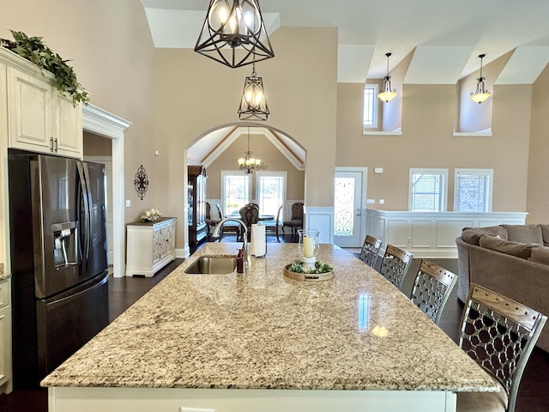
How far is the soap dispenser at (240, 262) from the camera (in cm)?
195.8
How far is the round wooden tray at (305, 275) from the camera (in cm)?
181.2
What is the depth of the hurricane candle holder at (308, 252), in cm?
191.8
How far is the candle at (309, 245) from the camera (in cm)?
190.6
